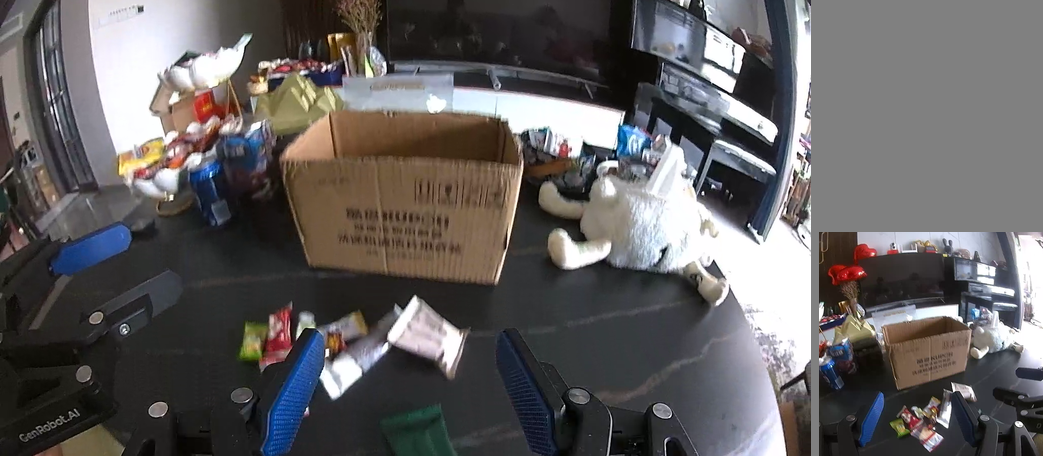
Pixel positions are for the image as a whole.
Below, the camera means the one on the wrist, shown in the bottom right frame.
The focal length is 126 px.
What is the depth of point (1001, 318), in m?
1.959
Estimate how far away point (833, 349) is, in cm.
36.2
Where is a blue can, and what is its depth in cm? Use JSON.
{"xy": [831, 373], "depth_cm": 33.1}
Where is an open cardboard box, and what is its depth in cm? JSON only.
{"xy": [927, 353], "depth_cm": 31.5}
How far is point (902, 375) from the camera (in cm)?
33.3
